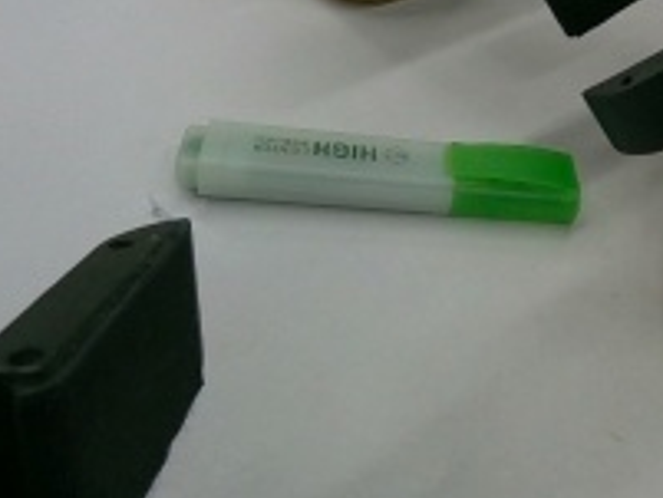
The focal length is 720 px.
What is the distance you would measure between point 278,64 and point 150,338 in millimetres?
195

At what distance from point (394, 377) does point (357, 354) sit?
0.44 inches

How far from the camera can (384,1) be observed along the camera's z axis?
0.297m

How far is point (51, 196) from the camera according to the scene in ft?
0.719

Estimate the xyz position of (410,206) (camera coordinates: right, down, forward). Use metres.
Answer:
(0.024, -0.013, 0.215)

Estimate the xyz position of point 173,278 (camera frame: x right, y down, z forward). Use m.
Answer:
(-0.020, 0.004, 0.094)

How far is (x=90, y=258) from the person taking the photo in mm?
90

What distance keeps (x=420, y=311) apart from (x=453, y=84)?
0.106 meters

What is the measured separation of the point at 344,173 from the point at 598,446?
0.336 feet

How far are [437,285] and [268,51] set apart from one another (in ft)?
0.398

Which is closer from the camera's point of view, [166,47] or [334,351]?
[334,351]

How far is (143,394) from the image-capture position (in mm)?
86

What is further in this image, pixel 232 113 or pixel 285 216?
pixel 232 113

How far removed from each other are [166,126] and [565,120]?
0.459 feet

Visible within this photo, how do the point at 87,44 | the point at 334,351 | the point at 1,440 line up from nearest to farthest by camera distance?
the point at 1,440 < the point at 334,351 < the point at 87,44

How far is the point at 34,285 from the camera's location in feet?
0.653

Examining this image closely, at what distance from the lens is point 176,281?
0.310 feet

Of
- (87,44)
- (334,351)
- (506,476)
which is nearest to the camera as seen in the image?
(506,476)

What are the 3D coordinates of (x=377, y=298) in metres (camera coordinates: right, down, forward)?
(0.013, 0.014, 0.199)

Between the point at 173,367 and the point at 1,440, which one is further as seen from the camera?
the point at 173,367

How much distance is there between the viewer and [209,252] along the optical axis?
20.8 cm

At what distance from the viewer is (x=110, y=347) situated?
78 mm

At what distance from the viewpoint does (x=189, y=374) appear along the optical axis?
0.331 ft
